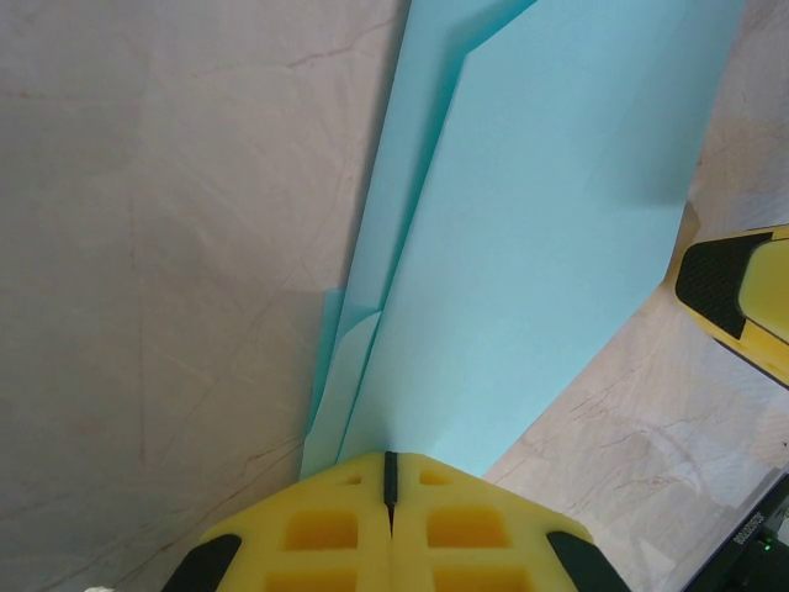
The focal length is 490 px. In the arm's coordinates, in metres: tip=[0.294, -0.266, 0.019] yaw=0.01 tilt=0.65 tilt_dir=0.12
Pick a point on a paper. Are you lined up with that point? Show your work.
Paper: pixel (540, 233)
Spot straight below the gripper: (382, 472)
Gap right in the picture ≈ 0.037 m
Gap up in the picture ≈ 0.043 m
Picture right, in the arm's axes = (cos(yaw), sin(yaw)) = (cos(0.01), sin(0.01)) = (1.000, 0.010)
Picture up, in the arm's axes = (-sin(yaw), cos(yaw)) = (-0.010, 1.000)
Move = gap right × picture right + gap up × picture up = 0.037 × (1.000, 0.010) + 0.043 × (-0.010, 1.000) = (0.037, 0.043) m
Target = tip + move = (0.294, -0.266) + (0.037, 0.043) = (0.331, -0.223) m
Length of the move = √(0.037² + 0.043²) = 0.057 m
Lined up (within 0.02 m)? 0.057 ≥ 0.02, so no
